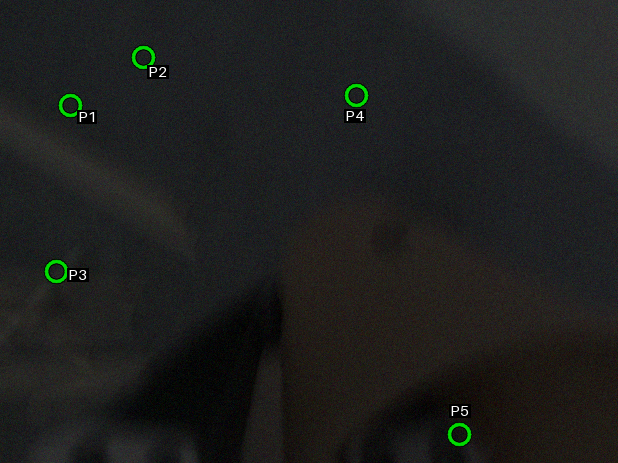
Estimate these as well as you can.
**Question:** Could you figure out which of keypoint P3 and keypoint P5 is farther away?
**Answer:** Keypoint P3.

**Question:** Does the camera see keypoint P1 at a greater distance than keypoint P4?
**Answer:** No.

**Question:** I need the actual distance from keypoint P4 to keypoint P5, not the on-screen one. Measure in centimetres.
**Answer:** 34.7 cm.

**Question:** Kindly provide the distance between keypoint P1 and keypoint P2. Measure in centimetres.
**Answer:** 6.6 cm.

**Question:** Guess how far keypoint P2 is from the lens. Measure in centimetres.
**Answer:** 33.6 cm.

